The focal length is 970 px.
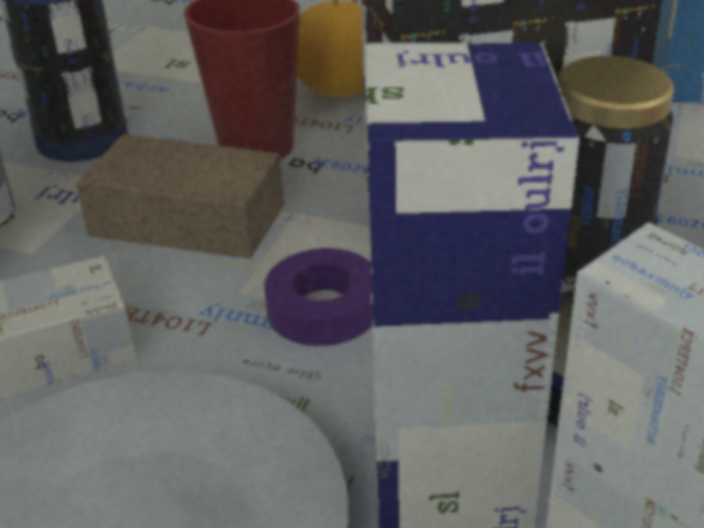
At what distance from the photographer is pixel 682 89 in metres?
0.731

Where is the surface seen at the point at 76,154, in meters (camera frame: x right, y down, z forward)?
(-0.184, -0.074, 0.687)

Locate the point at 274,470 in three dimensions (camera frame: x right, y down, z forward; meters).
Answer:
(-0.034, 0.093, 0.450)

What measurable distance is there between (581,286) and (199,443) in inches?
9.23

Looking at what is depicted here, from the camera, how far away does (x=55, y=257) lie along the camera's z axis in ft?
1.981

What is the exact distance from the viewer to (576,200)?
52.8 cm

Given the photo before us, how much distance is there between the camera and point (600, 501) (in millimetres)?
341

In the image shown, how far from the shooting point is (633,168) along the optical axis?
0.507 meters

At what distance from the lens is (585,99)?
0.496m

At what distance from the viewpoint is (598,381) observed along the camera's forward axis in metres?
0.314

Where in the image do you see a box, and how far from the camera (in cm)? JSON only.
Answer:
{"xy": [463, 282], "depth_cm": 33.8}

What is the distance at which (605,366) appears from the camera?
12.12 inches
